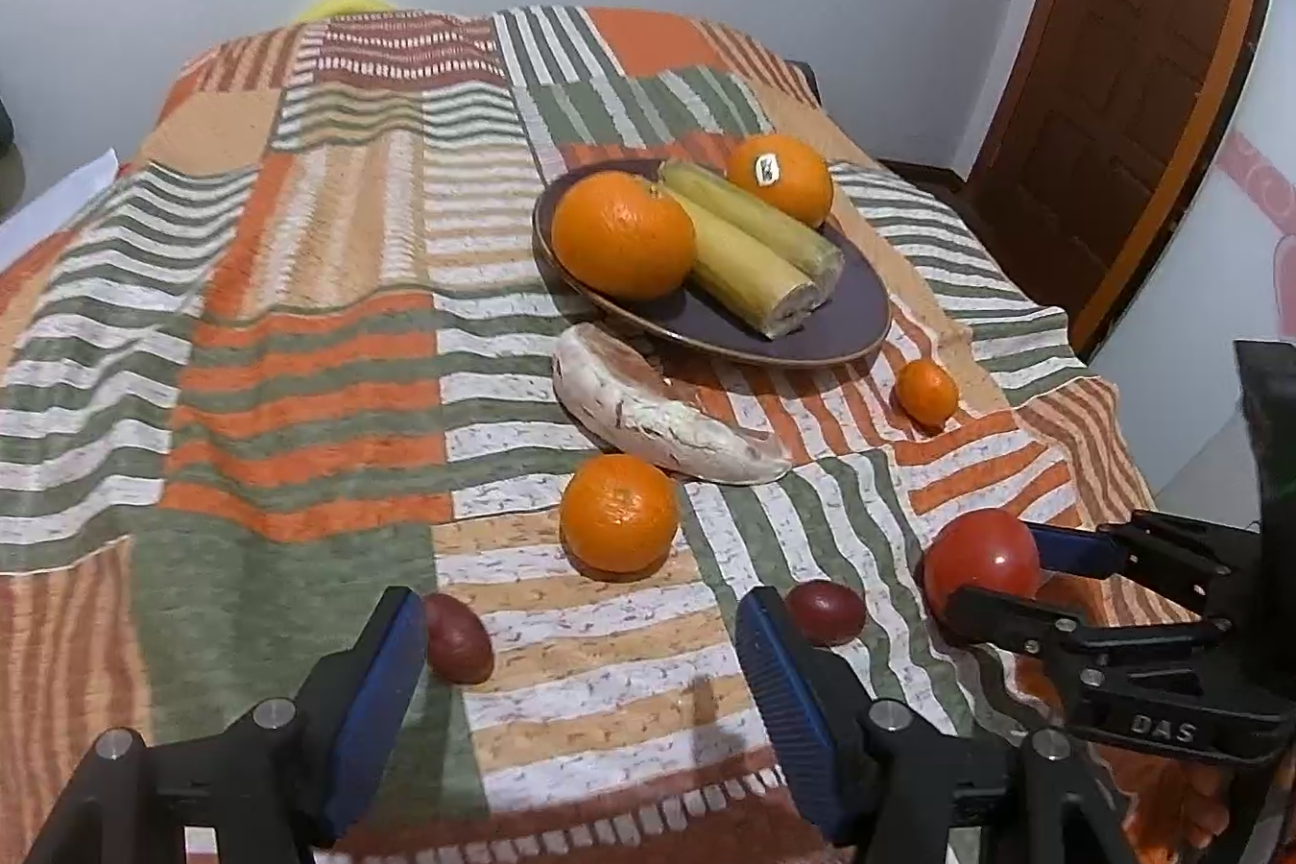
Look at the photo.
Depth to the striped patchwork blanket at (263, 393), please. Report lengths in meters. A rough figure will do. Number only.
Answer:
0.21
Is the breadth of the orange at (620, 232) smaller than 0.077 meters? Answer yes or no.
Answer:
yes
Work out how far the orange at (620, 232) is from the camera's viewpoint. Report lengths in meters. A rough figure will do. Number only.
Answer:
0.22
